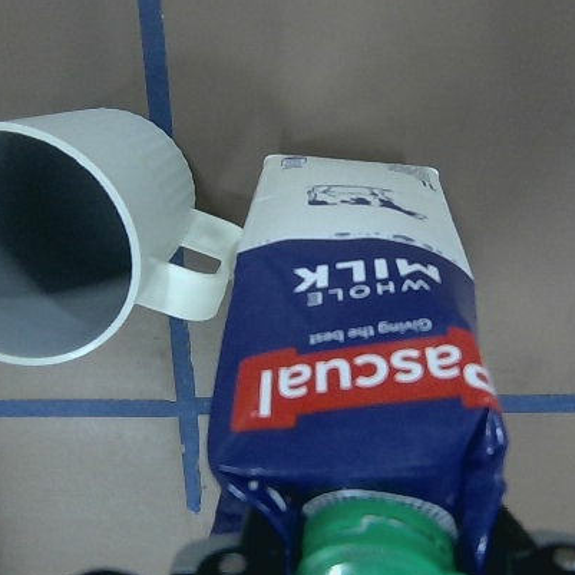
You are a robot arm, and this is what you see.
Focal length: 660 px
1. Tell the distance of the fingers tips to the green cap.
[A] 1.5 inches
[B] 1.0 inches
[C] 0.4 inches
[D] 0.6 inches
A
